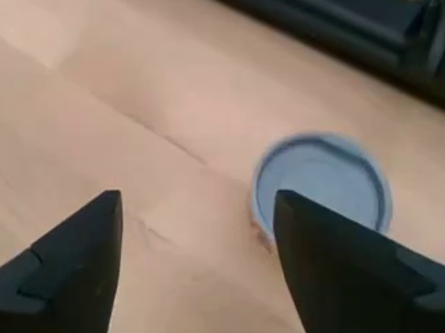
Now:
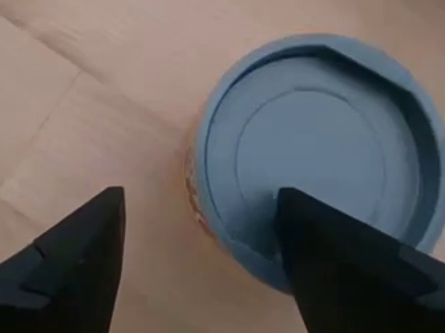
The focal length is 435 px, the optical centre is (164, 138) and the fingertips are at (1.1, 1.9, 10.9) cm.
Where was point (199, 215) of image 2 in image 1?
[257, 231]
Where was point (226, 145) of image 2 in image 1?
[269, 193]
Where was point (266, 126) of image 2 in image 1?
[290, 180]
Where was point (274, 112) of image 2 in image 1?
[293, 172]
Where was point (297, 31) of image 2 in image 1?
[303, 128]
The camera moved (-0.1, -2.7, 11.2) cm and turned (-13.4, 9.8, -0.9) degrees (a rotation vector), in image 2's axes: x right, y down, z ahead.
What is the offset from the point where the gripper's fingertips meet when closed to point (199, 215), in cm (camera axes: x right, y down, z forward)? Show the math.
Same point in image 1: (257, 231)
Lens distortion: small
With the camera's turn undone = (257, 231) rotated by (13.4, -9.8, 0.9) degrees = (179, 128)
Disparity in y = 128 - 215 = -87 px
Pixels from centre = 128 - 138 = -10 px
Depth = (focal length * move down - pixels from centre * move ahead) / disparity = (435 * (-2.7) - (-10) * 11.2) / (-87) = (-1174.5 - (-112)) / (-87) = -1062.5 / (-87) = 12.2 cm
Right of the camera = (x - centre x) * depth / focal length = (199 - 164) * 12.2 / 435 = 1.0 cm
Down from the camera = (y - centre y) * depth / focal length = (215 - 138) * 12.2 / 435 = 2.2 cm
From the fingertips = (right, down, depth) - fingertips = (1.0, 2.2, 12.2) - (1.1, 1.9, 10.9) = (-0.1, 0.3, 1.3) cm
If I closed now, would that point be between the fingertips? maybe
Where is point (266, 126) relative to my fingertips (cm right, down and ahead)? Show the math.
Same point in image 1: (290, 180)
Lens distortion: small
With the camera's turn undone = (290, 180) rotated by (13.4, -9.8, 0.9) degrees = (213, 79)
Disparity in x = 213 - 266 = -53 px
Pixels from centre = 213 - 164 = 49 px
Depth = (focal length * move right - pixels from centre * move ahead) / disparity = (435 * (-0.1) - 49 * 11.2) / (-53) = (-43.5 - 548.8) / (-53) = -592.3 / (-53) = 11.2 cm
Right of the camera = (x - centre x) * depth / focal length = (266 - 164) * 11.2 / 435 = 2.6 cm
Down from the camera = (y - centre y) * depth / focal length = (126 - 138) * 11.2 / 435 = -0.3 cm
From the fingertips = (right, down, depth) - fingertips = (2.6, -0.3, 11.2) - (1.1, 1.9, 10.9) = (1.5, -2.2, 0.3) cm
If I closed now, would that point be between the fingertips? no
